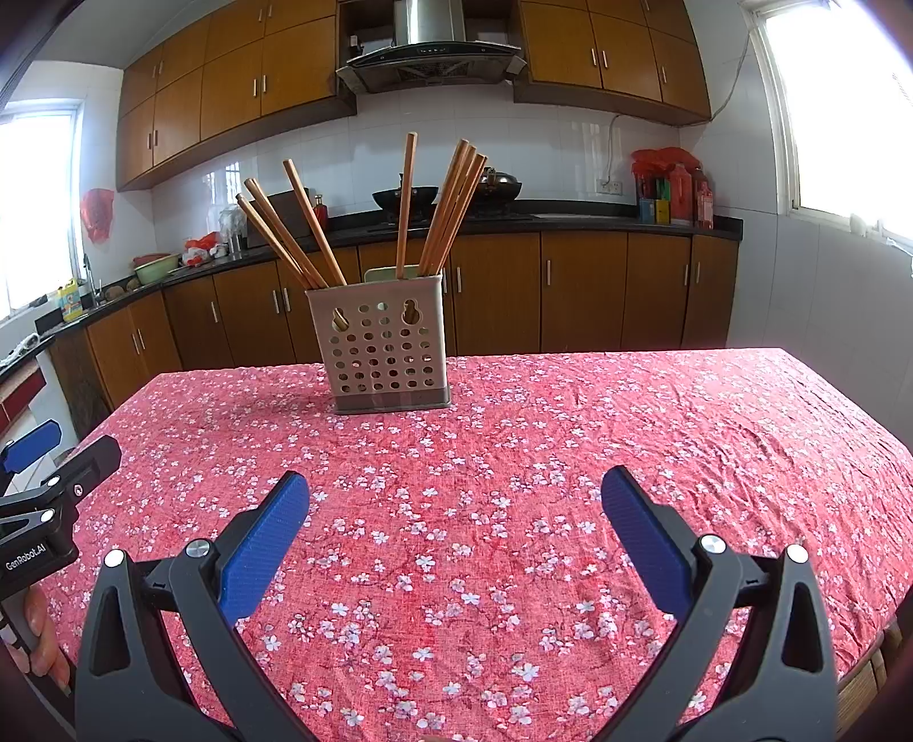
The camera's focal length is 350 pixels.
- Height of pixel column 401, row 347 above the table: 7.2 centimetres
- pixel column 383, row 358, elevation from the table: 6.2 centimetres
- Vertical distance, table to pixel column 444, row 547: 0.0 centimetres
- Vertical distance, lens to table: 20.1 centimetres
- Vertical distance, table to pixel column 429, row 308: 11.0 centimetres
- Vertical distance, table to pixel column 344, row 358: 6.5 centimetres
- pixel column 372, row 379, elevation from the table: 3.8 centimetres
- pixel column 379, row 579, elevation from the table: 0.0 centimetres
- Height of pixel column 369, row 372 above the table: 4.7 centimetres
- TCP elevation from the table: 11.1 centimetres
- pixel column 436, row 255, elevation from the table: 16.1 centimetres
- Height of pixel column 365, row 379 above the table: 3.9 centimetres
